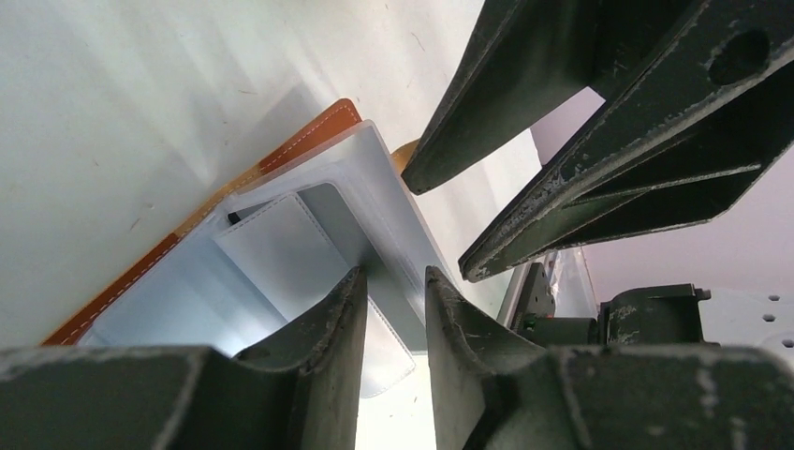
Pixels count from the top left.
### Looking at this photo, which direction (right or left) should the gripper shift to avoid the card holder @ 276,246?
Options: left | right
right

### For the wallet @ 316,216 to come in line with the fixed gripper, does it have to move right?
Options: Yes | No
Yes

